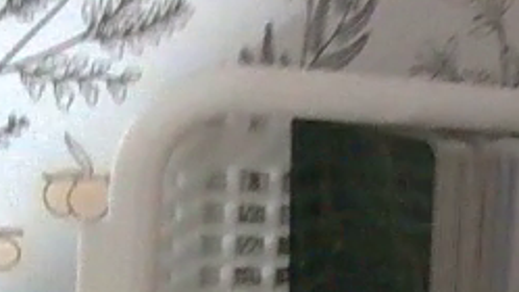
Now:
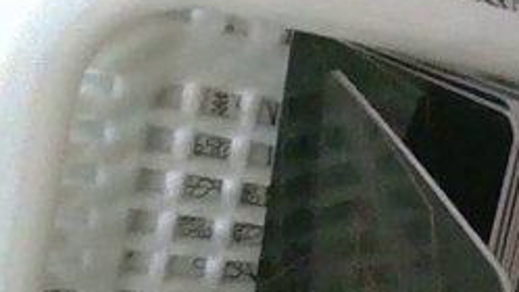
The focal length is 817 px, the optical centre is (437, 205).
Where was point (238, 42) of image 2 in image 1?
[260, 134]
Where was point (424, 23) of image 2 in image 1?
[384, 100]
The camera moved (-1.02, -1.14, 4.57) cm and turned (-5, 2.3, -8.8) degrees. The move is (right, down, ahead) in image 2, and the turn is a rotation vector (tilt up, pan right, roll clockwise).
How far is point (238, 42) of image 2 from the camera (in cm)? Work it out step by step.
Match in image 1: (260, 134)
Lens distortion: small
Corrected for the turn = (260, 134) rotated by (5, -2.3, 8.8) degrees = (242, 31)
Parallax in y = 31 - 42 = -11 px
Pixels from centre = 31 - 205 = -174 px
Depth = (focal length * move down - pixels from centre * move ahead) / parallax = (817 * (-1.14) - (-174) * 4.57) / (-11) = (-931.38 - (-795.18)) / (-11) = -136.2 / (-11) = 12.4 cm
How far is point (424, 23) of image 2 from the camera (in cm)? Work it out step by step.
Match in image 1: (384, 100)
Lens distortion: small
Corrected for the turn = (384, 100) rotated by (5, -2.3, 8.8) degrees = (373, 17)
Parallax in x = 373 - 424 = -51 px
Pixels from centre = 373 - 437 = -64 px
Depth = (focal length * move right - pixels from centre * move ahead) / parallax = (817 * (-1.02) - (-64) * 4.57) / (-51) = (-833.34 - (-292.48)) / (-51) = -540.86 / (-51) = 10.6 cm
